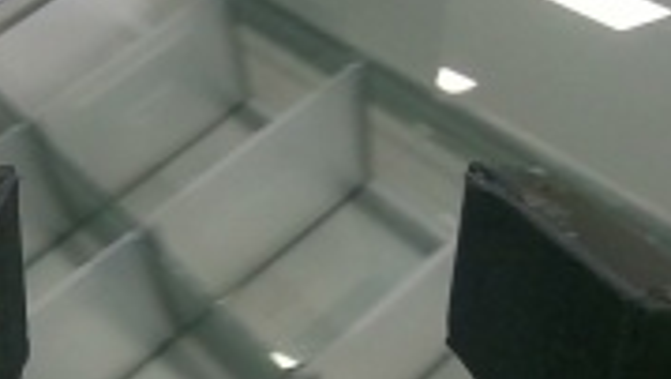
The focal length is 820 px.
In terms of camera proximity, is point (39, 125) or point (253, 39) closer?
point (39, 125)

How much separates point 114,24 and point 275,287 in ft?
0.349

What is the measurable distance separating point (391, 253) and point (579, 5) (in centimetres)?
10.3

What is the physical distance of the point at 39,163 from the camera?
19.5cm

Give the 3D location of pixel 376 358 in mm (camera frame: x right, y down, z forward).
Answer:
(7, 32, 159)

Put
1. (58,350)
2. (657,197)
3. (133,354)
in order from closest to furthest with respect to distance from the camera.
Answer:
(58,350), (133,354), (657,197)

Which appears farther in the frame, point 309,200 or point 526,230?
point 309,200

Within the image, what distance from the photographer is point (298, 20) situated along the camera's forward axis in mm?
206

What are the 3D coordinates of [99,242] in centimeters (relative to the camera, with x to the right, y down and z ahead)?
(-6.4, 1.4, 21.4)

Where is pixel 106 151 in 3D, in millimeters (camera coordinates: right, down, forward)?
(-61, -10, 212)

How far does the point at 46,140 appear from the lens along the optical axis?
7.31 inches

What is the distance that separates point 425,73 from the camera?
0.246 meters

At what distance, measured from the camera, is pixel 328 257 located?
8.15 inches

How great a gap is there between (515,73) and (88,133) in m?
0.120

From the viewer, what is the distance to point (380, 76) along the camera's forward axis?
19.3 centimetres

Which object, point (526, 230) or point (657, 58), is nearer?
point (526, 230)

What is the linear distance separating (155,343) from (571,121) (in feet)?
0.404

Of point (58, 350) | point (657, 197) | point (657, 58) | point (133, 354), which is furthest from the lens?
point (657, 58)

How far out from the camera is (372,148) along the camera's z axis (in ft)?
0.699

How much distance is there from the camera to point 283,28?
21.1cm

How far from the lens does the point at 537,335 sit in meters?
0.077

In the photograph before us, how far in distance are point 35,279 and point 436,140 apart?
0.359 ft

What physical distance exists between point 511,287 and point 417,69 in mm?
172
